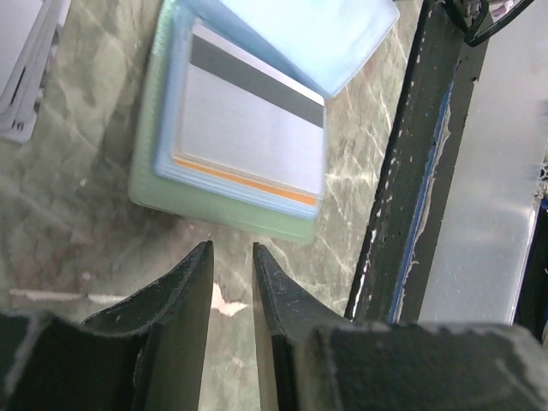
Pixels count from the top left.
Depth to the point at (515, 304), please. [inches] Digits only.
27

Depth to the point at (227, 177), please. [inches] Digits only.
6

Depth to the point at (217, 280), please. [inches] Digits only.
7

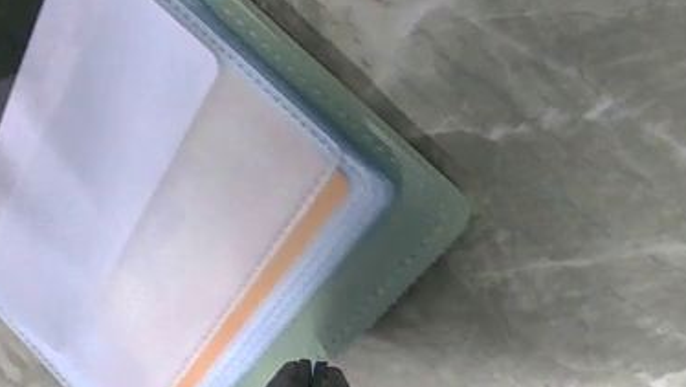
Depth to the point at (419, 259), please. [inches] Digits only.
6

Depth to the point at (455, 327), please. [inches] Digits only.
6

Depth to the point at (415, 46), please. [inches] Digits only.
5

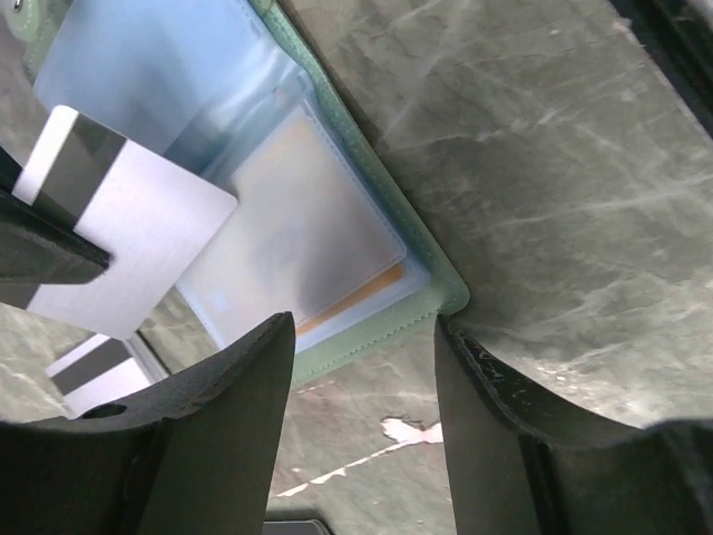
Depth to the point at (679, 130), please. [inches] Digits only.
4

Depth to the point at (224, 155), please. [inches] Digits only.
6

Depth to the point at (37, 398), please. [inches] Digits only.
12

